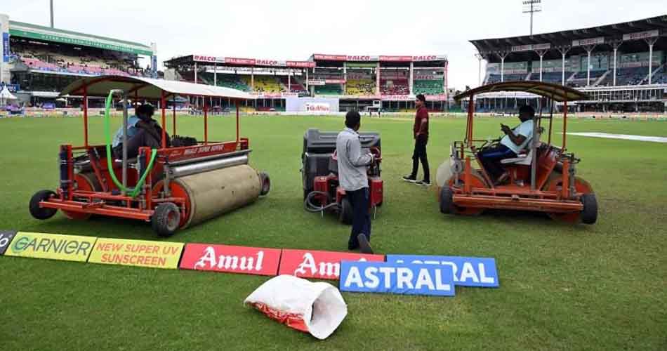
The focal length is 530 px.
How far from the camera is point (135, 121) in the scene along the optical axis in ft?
26.0

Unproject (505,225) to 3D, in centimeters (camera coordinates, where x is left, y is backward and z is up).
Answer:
(-253, -778, -74)

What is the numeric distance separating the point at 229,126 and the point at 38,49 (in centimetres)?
5316

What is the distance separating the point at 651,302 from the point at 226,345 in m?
3.78

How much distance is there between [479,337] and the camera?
13.4 ft

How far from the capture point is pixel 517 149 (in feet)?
27.2

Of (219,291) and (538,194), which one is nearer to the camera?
(219,291)

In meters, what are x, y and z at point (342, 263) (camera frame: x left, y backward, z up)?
(-0.09, -5.17, -0.86)

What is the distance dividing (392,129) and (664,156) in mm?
19567

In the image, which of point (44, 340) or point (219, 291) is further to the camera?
point (219, 291)

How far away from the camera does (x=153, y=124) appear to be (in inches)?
310

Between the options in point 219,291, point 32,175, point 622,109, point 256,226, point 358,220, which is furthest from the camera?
point 622,109

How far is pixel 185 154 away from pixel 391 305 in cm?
414

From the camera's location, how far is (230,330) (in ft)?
13.6

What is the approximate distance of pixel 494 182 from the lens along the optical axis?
28.2 ft

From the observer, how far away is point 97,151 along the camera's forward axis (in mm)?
7879

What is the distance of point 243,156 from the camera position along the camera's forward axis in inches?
367

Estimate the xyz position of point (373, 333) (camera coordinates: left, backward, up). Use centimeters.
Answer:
(-31, -416, -124)

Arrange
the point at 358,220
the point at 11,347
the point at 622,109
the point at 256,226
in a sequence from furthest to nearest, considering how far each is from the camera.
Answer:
the point at 622,109, the point at 256,226, the point at 358,220, the point at 11,347

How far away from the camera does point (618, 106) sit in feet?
250

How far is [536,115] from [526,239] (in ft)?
7.23

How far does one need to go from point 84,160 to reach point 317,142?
3565mm

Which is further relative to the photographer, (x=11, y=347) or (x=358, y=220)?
(x=358, y=220)
